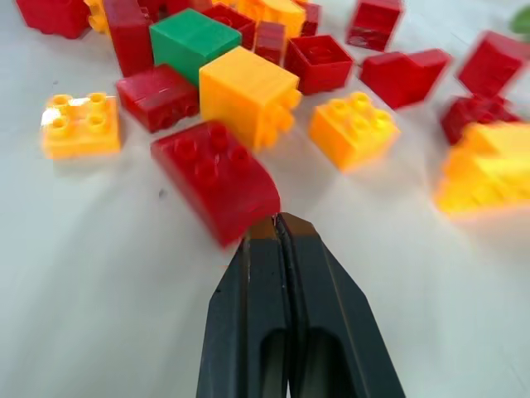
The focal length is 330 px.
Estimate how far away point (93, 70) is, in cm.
19.6
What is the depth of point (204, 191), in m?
0.125
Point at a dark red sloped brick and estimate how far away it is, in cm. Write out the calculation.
Pixel: (217, 178)
Edge pixels: (185, 199), (249, 152)
Apparent size = √((249 - 185)² + (199 - 152)²) = 79 px
Physical size ≈ 3.2 cm
Distance = focal length · physical size / apparent size = 330 · 3.2 / 79 = 13.4 cm
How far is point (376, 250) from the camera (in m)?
0.140
